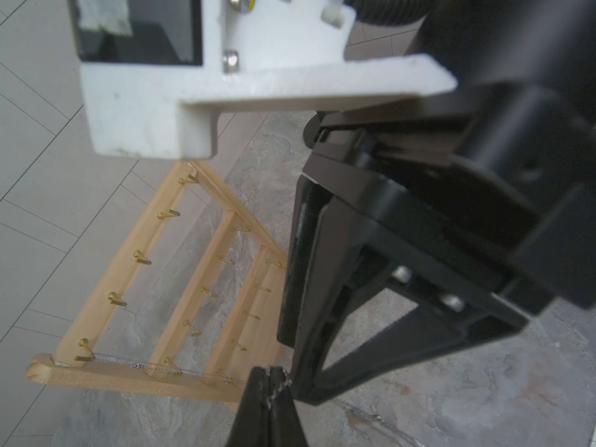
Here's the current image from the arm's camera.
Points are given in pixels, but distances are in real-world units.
[request] Calculate the distance from the spot at pixel (147, 111) to the spot at pixel (27, 59). Use a full sentence.
[reply] Measured point to point, the spot at pixel (147, 111) and the spot at pixel (27, 59) are 57.8 centimetres apart.
[request] How far back from the spot at pixel (19, 128) is the spot at pixel (100, 239) along the optical axis? Use a full sentence.
[reply] Compared with the spot at pixel (19, 128), the spot at pixel (100, 239) is farther from the lens by 12.0 centimetres.
[request] Of the spot at pixel (27, 59) and the spot at pixel (232, 212), is the latter farther from the camera? (yes/no)
[reply] No
[request] Is it the case that the spot at pixel (122, 130) lies farther from the camera than the spot at pixel (104, 428)? (yes/no)
[reply] No
[request] Estimate how far the spot at pixel (100, 239) lies from the spot at pixel (122, 130) in the physical scene. Use a full sentence.
[reply] Measured in 3D, the distance from the spot at pixel (122, 130) to the spot at pixel (100, 239) is 59.9 centimetres.
[request] What's the depth of the spot at pixel (147, 111) in this frame? Use a full sentence.
[reply] The range from the camera to the spot at pixel (147, 111) is 5.9 centimetres.
